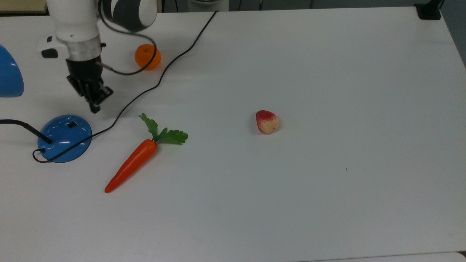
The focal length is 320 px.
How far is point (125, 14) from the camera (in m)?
0.659
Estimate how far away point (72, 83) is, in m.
0.809
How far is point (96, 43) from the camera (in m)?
0.700
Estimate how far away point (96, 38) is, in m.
0.695
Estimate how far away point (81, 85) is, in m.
0.786
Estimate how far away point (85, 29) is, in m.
0.662
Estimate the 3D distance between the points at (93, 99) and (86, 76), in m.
0.090
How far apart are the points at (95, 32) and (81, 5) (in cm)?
7.2
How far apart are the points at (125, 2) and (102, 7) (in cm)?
5.9
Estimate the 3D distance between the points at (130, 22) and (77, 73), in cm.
17.5
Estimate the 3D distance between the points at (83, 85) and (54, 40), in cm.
13.4
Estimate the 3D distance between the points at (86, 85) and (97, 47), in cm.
11.1
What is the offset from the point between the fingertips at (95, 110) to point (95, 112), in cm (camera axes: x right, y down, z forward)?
0.5, 0.4, -1.0
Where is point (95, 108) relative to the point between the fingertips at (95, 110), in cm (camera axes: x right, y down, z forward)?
0.9, -0.4, -2.0
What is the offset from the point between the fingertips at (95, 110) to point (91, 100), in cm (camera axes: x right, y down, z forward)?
0.9, -2.3, -4.5
